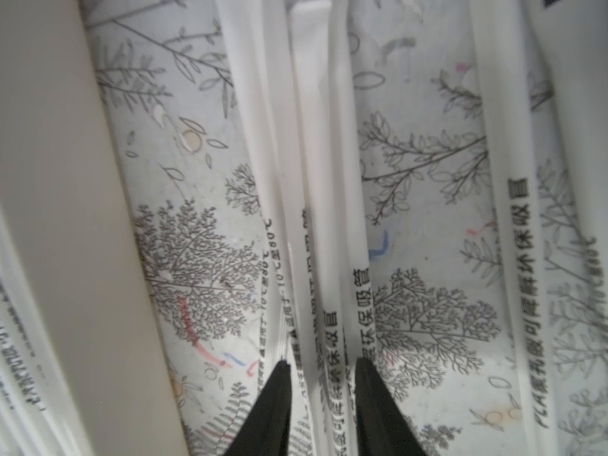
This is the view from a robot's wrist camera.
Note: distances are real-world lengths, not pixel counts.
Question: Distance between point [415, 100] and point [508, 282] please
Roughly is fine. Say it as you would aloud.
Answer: seven centimetres

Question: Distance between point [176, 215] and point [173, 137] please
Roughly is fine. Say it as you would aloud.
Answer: three centimetres

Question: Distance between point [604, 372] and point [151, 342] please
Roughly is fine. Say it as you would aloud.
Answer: eighteen centimetres

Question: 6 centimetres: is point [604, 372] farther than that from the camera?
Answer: yep

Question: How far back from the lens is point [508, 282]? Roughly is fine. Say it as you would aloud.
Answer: nine centimetres

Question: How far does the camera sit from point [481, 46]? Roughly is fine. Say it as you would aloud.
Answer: seven centimetres

